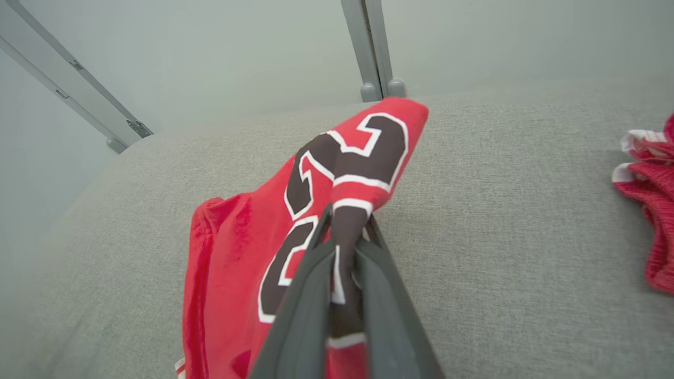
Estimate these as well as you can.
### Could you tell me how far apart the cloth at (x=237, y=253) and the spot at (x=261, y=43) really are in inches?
24.4

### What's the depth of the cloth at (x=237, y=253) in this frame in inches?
7.7

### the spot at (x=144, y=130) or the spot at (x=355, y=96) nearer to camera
spot at (x=355, y=96)

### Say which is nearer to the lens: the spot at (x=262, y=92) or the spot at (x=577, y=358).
spot at (x=577, y=358)

